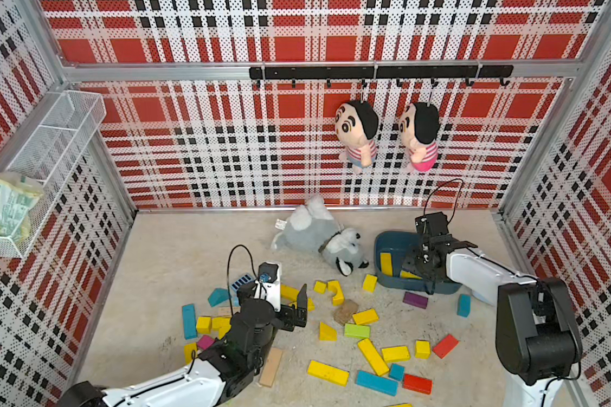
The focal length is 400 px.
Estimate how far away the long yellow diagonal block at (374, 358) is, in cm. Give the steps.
Opposite edges: (362, 341), (385, 374)
True size ≈ 9.1 cm
Apparent size = √((385 − 362)² + (374 − 341)²) = 40 px
Depth = focal length × true size ÷ apparent size = 400 × 9.1 ÷ 40 = 91.0 cm
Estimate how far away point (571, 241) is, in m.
0.981
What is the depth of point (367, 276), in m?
1.053
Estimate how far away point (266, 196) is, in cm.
127.2
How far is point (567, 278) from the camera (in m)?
1.003
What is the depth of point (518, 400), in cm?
58.6
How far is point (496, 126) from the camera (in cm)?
105.9
